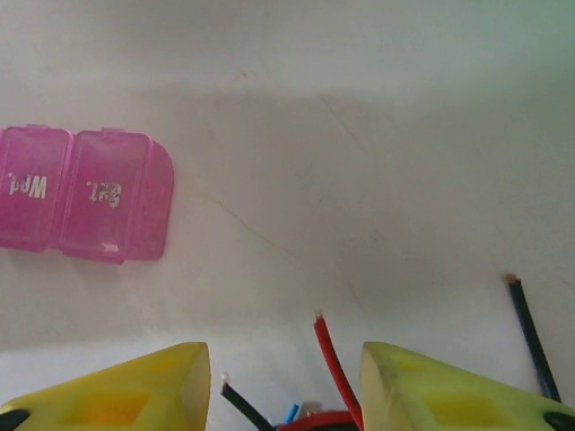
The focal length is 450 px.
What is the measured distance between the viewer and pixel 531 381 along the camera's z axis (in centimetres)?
12.1

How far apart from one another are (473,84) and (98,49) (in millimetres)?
135

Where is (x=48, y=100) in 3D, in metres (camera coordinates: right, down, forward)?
(-0.093, -0.045, 0.169)

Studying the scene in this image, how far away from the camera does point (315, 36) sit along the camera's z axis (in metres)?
0.148

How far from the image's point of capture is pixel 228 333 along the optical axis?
0.141 meters

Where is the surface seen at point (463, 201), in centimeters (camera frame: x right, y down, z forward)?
(5.2, -0.4, 13.0)

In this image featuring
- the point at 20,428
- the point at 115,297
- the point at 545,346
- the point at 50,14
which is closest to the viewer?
the point at 20,428

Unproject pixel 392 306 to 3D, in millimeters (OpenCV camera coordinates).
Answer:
(31, 27, 131)

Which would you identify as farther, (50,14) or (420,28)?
(50,14)

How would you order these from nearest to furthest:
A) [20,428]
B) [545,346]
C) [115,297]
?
[20,428], [545,346], [115,297]

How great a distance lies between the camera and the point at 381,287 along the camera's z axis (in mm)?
133

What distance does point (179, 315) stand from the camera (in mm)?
146

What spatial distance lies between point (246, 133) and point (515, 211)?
0.281ft

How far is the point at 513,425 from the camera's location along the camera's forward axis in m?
0.063

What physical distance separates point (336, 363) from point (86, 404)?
7.0 cm

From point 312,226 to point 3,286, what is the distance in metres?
0.118

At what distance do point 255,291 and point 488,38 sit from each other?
106mm

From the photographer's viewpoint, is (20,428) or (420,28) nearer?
(20,428)

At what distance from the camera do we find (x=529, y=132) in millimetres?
129

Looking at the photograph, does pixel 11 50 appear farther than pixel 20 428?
Yes

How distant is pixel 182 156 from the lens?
6.01 inches

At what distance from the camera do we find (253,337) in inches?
5.48
